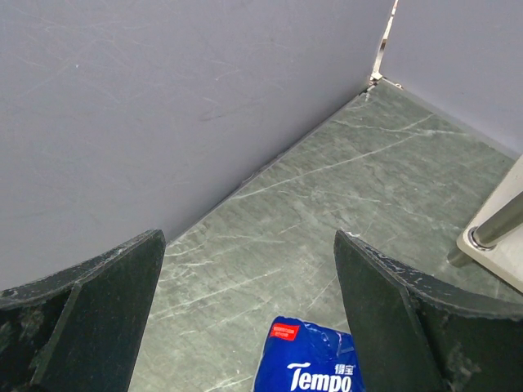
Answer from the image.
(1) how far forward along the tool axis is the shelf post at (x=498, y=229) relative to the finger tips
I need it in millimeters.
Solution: 109 millimeters
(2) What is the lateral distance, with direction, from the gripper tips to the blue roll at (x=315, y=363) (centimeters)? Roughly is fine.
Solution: 5 centimeters right
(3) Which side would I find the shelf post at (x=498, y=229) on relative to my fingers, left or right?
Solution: Right
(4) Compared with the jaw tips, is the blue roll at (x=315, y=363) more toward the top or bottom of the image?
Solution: Bottom
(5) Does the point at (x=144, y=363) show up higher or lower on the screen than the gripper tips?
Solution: Lower
